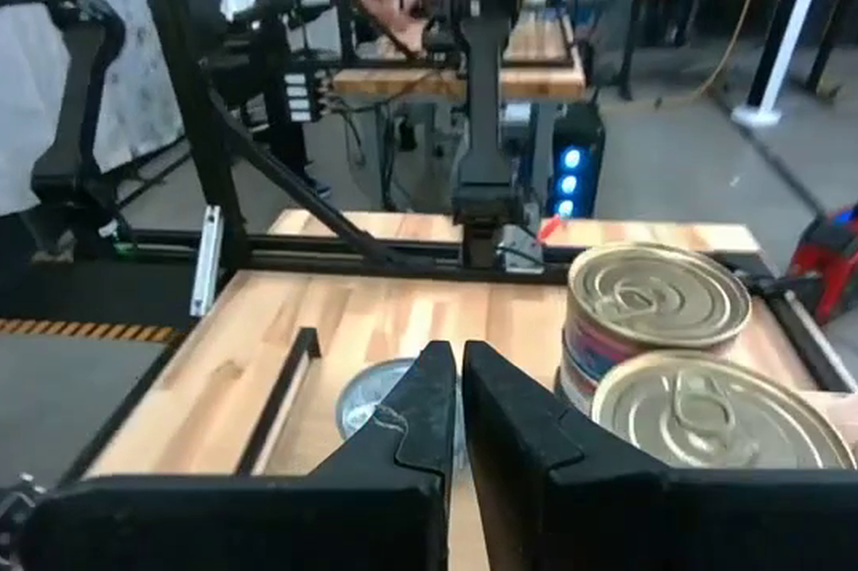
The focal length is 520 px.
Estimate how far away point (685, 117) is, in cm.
371.3
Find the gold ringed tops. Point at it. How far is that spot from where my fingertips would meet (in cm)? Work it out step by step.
Where the fingertips would meet: pixel (466, 368), depth ~ 10.9 cm
Gold ringed tops: pixel (657, 299), depth ~ 25.9 cm
Forward = object depth - fingertip depth = 25.9 - 10.9 = 15.0 cm
Right of the fingertips ~ 11.0 cm
Down from the fingertips ~ -0.9 cm
Distance = sqrt(forward**2 + right**2 + down**2) = sqrt(15.0**2 + 11.0**2 + (-0.9)**2) = 18.6 cm
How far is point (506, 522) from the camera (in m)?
0.075
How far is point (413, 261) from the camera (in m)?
0.751
